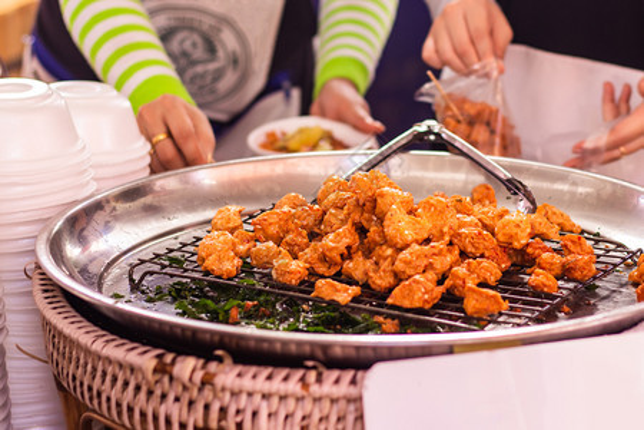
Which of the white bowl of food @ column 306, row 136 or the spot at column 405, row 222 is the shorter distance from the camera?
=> the spot at column 405, row 222
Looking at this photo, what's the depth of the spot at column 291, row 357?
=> around 73.9 centimeters
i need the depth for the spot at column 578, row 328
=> around 73.6 centimeters
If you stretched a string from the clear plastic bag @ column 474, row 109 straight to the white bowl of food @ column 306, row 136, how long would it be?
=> around 23.4 centimeters
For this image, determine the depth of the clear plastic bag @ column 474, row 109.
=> around 118.8 centimeters
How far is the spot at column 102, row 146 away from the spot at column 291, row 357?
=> around 36.0 centimeters
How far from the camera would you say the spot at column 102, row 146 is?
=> around 100.0 centimeters
